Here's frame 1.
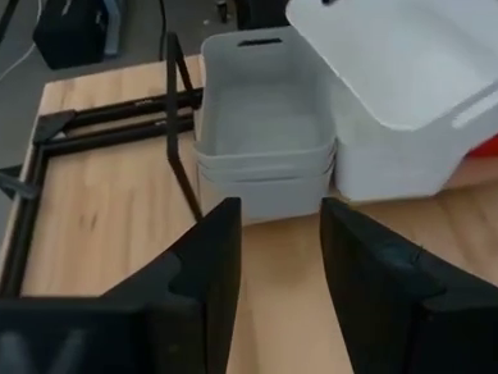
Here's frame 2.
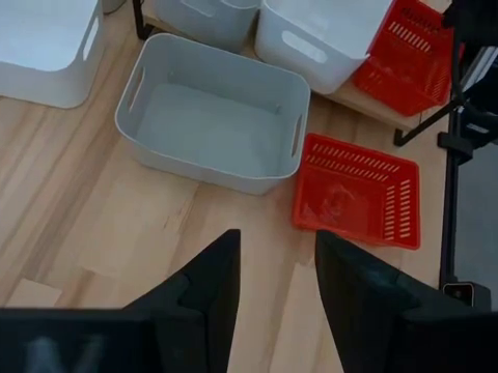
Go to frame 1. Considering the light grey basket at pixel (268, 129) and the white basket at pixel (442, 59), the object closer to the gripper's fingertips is the white basket.
